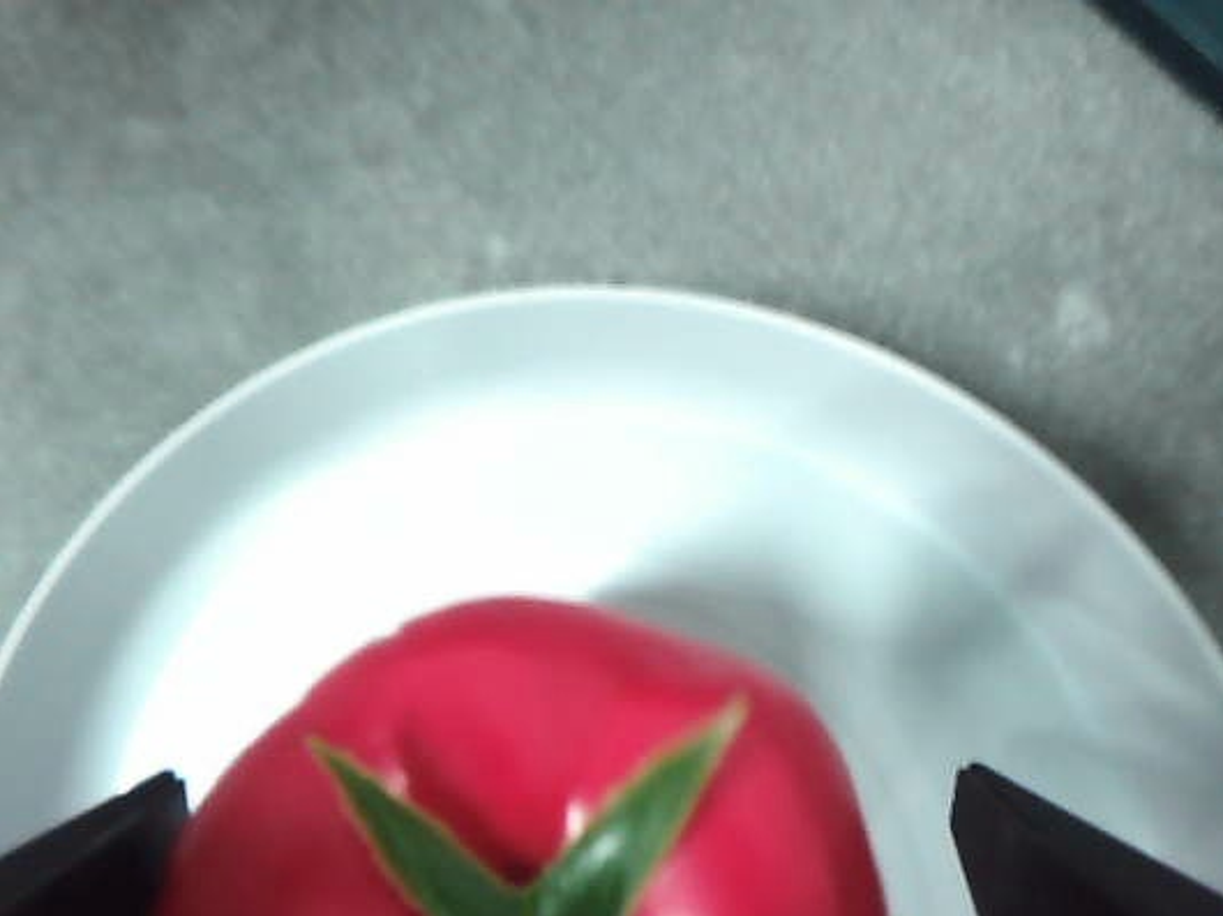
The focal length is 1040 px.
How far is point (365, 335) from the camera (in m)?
0.154
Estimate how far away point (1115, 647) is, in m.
0.135
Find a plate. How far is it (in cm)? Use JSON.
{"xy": [739, 474], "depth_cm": 15.3}
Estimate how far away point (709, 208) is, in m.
0.164
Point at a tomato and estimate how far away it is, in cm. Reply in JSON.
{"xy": [543, 854], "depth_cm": 9.1}
